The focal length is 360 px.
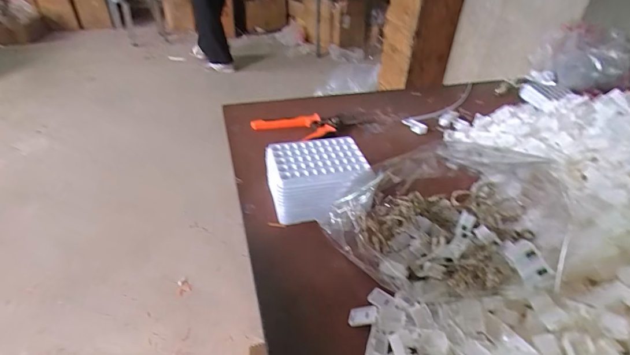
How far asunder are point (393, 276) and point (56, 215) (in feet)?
5.34

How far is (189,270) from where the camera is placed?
4.171ft

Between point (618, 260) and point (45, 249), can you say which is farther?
point (45, 249)

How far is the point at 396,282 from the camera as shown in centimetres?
38.8

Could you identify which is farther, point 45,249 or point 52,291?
point 45,249

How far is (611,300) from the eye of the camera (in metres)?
0.31

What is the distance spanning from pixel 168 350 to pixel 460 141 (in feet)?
3.25

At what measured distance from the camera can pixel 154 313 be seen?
3.775 ft

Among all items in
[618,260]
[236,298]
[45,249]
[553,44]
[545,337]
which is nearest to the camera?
[545,337]

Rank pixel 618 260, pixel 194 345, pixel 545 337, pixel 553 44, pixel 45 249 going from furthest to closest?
pixel 45 249
pixel 194 345
pixel 553 44
pixel 618 260
pixel 545 337

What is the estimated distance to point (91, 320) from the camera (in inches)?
44.50

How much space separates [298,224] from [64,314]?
3.567ft

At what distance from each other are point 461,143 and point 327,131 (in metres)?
0.23

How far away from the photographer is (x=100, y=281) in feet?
4.21

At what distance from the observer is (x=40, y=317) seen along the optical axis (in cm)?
113.3

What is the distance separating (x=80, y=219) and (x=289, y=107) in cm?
126.4

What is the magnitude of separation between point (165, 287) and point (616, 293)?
1.23 meters

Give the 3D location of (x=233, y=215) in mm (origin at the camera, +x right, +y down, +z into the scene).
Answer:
(-332, 155, 1464)

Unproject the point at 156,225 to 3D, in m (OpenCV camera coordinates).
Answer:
(-0.677, 0.207, 1.534)

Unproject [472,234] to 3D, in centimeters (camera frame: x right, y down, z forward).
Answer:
(17.3, 6.3, 39.4)

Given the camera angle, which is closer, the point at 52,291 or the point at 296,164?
the point at 296,164

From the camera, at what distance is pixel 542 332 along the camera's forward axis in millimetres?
311

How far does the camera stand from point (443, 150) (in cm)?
63.4
